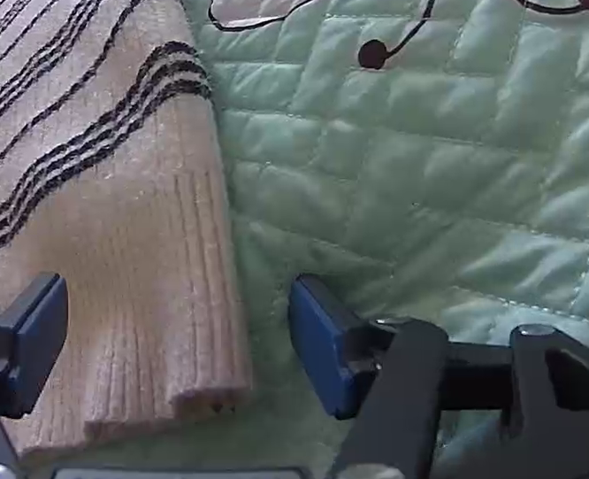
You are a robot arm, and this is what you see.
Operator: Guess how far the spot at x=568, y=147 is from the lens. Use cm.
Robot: 12 cm
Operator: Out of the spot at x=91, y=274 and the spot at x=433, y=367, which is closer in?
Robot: the spot at x=433, y=367
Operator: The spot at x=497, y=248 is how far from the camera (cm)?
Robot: 13 cm
